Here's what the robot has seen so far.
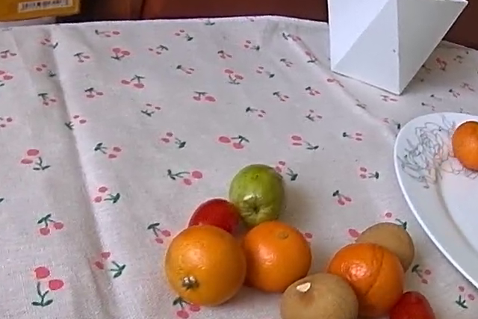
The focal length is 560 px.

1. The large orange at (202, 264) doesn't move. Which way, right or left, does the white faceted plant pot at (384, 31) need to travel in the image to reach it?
left
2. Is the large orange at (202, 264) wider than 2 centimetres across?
yes
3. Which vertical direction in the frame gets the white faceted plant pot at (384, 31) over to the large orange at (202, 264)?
down
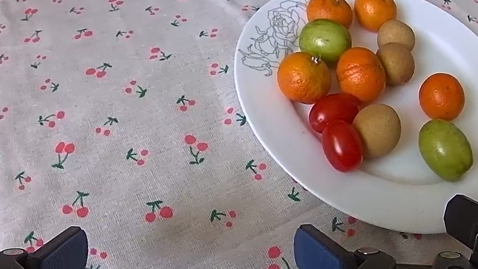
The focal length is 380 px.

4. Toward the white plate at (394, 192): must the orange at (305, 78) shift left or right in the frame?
right
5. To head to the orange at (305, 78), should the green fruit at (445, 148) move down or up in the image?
up
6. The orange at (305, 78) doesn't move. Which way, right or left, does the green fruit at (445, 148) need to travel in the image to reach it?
left
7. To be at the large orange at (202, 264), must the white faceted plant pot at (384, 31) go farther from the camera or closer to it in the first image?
closer
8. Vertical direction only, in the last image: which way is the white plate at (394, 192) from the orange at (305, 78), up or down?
down
